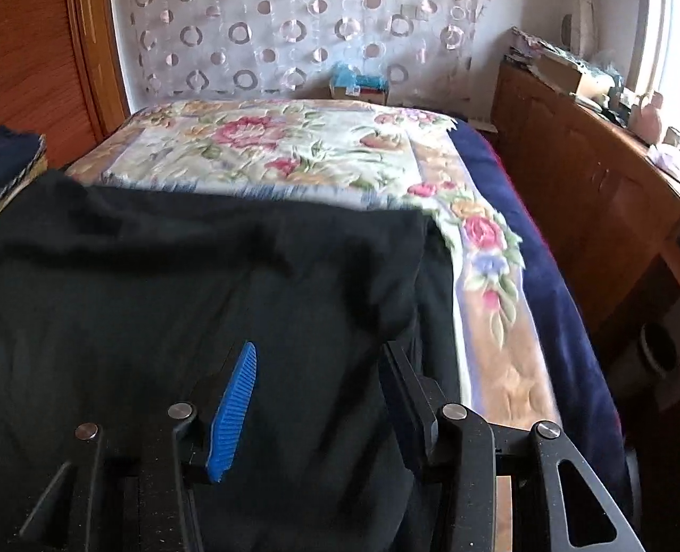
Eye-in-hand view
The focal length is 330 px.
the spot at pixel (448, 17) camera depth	4.6 feet
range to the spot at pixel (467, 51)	5.1 feet
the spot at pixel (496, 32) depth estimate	4.7 feet
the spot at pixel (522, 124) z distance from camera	4.9 feet
